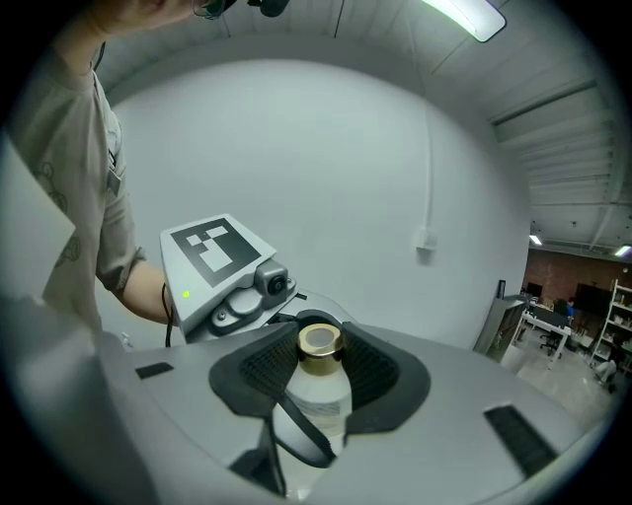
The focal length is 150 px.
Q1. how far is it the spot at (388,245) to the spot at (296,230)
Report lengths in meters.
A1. That's roughly 0.345 m.

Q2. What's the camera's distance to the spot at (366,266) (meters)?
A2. Somewhere near 0.535 m.

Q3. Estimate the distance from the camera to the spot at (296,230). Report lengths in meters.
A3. 0.489 m.

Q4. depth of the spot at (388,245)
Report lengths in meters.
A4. Maybe 0.537 m.

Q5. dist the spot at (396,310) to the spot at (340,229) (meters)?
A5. It comes to 0.428 m.

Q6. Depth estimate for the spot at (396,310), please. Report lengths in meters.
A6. Somewhere near 0.577 m.

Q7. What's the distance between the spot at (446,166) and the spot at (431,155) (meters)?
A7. It comes to 0.113 m.

